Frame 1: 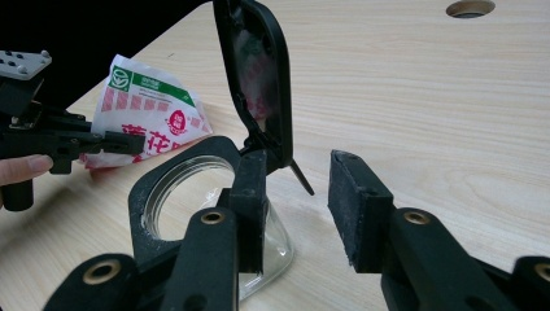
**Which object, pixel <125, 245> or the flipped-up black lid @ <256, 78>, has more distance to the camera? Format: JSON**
{"value": "pixel <125, 245>"}

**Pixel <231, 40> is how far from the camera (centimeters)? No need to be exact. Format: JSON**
{"value_cm": 13}

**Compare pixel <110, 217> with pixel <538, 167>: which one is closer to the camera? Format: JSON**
{"value": "pixel <538, 167>"}

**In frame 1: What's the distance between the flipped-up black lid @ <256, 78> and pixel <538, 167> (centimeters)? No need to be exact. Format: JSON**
{"value_cm": 21}

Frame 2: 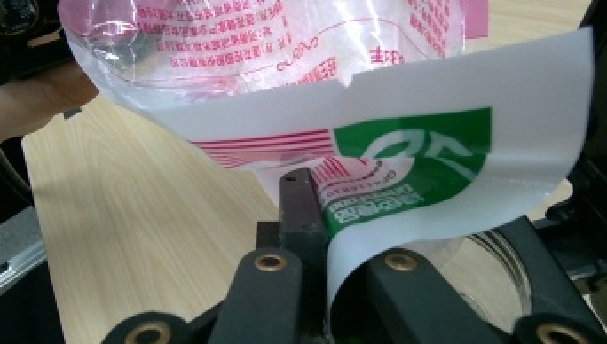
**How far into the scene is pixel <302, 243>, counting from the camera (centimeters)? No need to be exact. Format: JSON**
{"value_cm": 8}

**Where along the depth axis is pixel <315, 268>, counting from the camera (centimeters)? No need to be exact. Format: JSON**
{"value_cm": 8}

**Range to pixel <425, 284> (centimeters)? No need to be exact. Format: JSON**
{"value_cm": 6}

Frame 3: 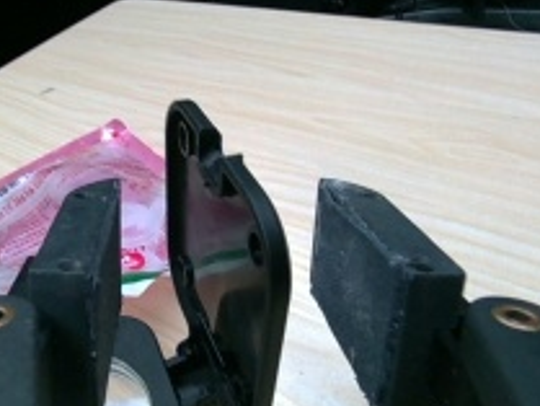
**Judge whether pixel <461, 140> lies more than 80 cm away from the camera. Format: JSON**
{"value": false}

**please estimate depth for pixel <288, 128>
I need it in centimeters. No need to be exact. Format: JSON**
{"value_cm": 42}

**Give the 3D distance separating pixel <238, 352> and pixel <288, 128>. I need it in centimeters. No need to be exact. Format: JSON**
{"value_cm": 31}

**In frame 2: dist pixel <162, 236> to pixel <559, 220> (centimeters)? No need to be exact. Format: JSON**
{"value_cm": 23}

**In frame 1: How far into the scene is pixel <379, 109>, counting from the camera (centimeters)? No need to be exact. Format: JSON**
{"value_cm": 27}

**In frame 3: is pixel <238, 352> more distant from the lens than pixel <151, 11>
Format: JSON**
{"value": false}

